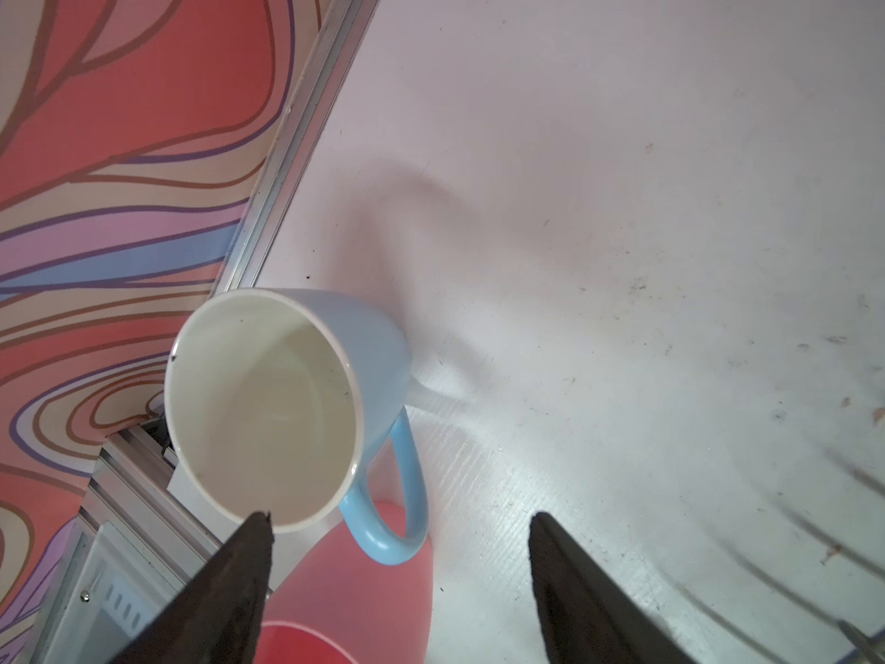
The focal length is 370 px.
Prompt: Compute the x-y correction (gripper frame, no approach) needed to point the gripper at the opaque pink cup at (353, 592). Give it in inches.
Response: left by 1in; down by 3in

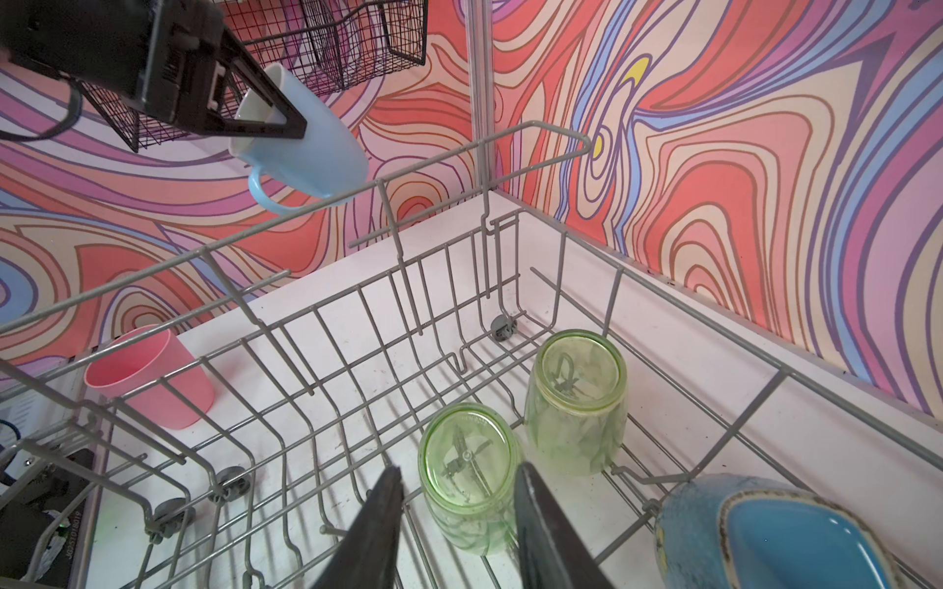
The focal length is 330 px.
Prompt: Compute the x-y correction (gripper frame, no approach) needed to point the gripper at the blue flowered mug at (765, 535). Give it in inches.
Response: right by 5in; down by 2in

